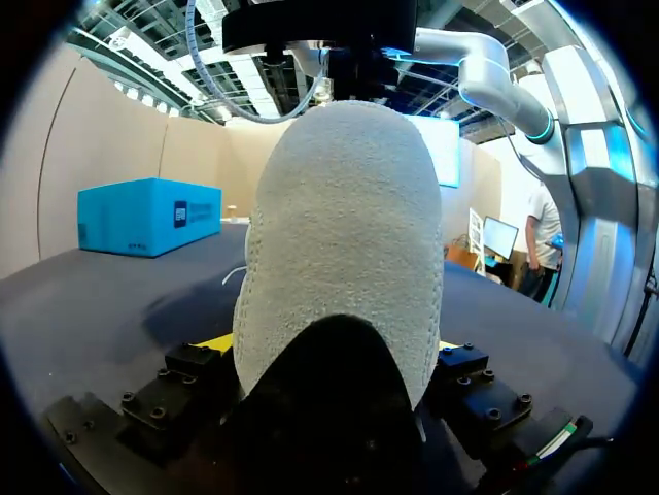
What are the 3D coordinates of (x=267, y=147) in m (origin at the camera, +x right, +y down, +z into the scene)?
(-0.690, -1.189, 2.211)

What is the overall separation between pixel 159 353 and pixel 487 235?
2.947 metres

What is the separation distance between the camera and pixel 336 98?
162mm

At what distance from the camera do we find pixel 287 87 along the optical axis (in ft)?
13.422

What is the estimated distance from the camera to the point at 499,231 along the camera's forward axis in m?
1.945

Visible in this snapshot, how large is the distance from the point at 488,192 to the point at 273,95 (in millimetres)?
4904

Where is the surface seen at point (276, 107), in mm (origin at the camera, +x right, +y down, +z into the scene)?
(-1262, -3553, 4392)

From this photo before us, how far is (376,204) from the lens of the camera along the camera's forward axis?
0.056m

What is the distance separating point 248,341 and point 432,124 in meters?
2.163

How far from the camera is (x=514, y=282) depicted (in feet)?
6.273

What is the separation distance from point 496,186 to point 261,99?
509.9 centimetres

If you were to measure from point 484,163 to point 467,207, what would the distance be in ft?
2.382

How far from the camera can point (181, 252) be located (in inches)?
14.01

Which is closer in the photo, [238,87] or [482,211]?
[482,211]

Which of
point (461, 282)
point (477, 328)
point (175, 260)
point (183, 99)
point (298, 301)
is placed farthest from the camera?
point (183, 99)

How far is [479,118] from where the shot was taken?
299.0 cm

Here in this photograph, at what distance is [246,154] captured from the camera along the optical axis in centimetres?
224.1

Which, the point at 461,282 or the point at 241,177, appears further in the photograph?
the point at 241,177

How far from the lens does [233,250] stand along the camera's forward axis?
16.36 inches

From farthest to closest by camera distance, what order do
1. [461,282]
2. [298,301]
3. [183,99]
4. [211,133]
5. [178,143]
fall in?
[183,99] → [211,133] → [178,143] → [461,282] → [298,301]

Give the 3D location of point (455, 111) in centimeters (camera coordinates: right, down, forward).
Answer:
(264.0, -290.6, 322.7)

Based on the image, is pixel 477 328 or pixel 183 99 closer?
pixel 477 328

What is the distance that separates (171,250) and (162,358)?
0.338 metres
